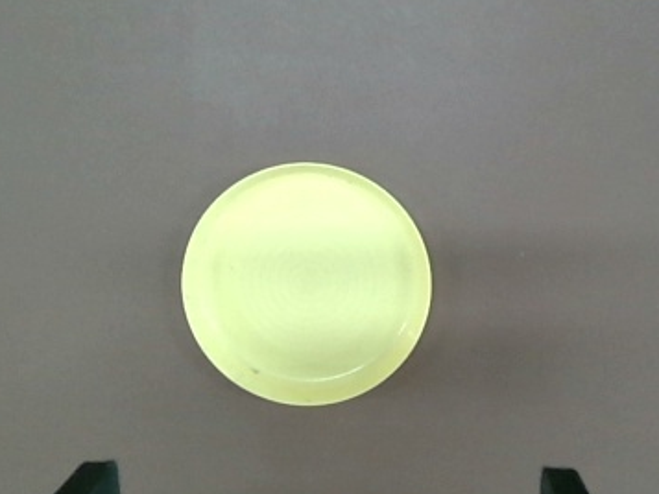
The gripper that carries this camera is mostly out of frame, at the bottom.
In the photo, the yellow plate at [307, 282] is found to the left of the gripper.
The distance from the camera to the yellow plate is 22 inches.
